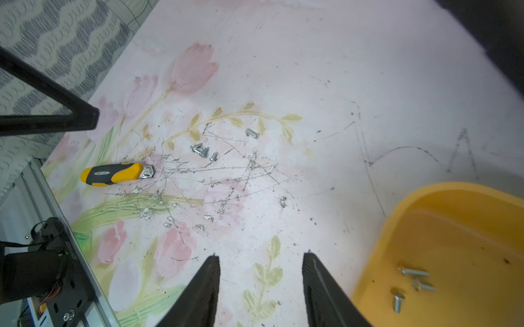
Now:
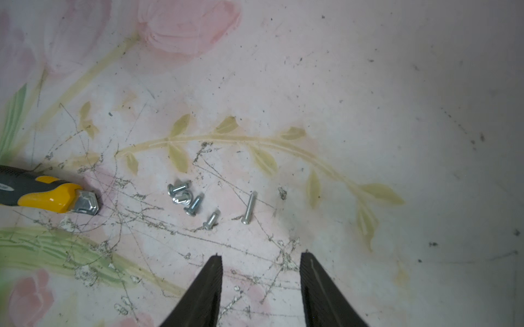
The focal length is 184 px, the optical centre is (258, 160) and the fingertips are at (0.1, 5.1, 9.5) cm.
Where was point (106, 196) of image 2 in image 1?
[157, 166]
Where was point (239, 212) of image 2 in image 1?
[227, 149]
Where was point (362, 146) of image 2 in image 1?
[280, 101]
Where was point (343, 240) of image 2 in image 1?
[278, 144]
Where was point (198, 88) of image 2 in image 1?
[202, 100]
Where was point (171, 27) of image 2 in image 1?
[188, 79]
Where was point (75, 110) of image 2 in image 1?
[140, 130]
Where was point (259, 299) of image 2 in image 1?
[242, 189]
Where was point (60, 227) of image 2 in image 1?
[131, 192]
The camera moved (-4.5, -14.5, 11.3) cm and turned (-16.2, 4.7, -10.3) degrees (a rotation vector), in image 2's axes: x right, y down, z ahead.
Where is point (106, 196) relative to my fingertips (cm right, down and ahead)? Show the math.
In image 1: (157, 166)
Lens distortion: small
Corrected for the turn = (157, 166) rotated by (16.2, -4.7, 10.3) degrees = (136, 90)
Shift in y = 90 − 196 = -106 px
Pixels from centre = 90 − 160 = -70 px
Depth = (focal length × move down − pixels from centre × move ahead) / shift = (184 × (-14.5) − (-70) × 11.3) / (-106) = (-2668 − (-791)) / (-106) = -1877 / (-106) = 17.7 cm
Right of the camera ≈ -14.7 cm
Down from the camera ≈ 3.3 cm
From the fingertips = (right, down, depth) − fingertips = (-14.7, 3.3, 17.7) − (0.1, 5.1, 9.5) = (-14.8, -1.8, 8.2) cm
Would closing now pinch that exact spot? no
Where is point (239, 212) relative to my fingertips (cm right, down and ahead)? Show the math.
In image 1: (227, 149)
Lens distortion: small
Corrected for the turn = (227, 149) rotated by (16.2, -4.7, 10.3) degrees = (216, 87)
Shift in y = 87 − 212 = -125 px
Pixels from centre = 87 − 160 = -73 px
Depth = (focal length × move down − pixels from centre × move ahead) / shift = (184 × (-14.5) − (-73) × 11.3) / (-125) = (-2668 − (-824.9)) / (-125) = -1843.1 / (-125) = 14.7 cm
Right of the camera ≈ -1.6 cm
Down from the camera ≈ 3.9 cm
From the fingertips = (right, down, depth) − fingertips = (-1.6, 3.9, 14.7) − (0.1, 5.1, 9.5) = (-1.7, -1.2, 5.2) cm
Would closing now pinch that exact spot? no
